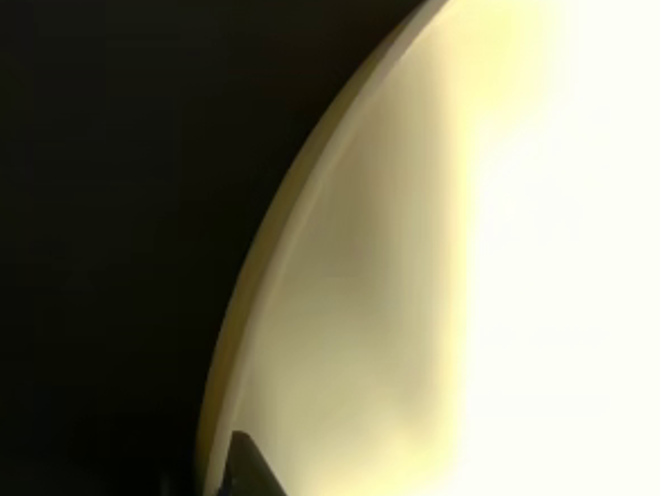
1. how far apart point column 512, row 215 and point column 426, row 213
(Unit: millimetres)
approx 17 millimeters
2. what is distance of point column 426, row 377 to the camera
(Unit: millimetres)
116 millimeters or so.
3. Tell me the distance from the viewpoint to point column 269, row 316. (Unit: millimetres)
I'd say 98 millimeters.
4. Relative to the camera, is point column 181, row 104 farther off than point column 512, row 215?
No
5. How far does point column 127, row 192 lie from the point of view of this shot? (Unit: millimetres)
Approximately 89 millimeters.
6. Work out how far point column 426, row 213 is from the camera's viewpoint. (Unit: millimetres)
I'd estimate 111 millimeters.
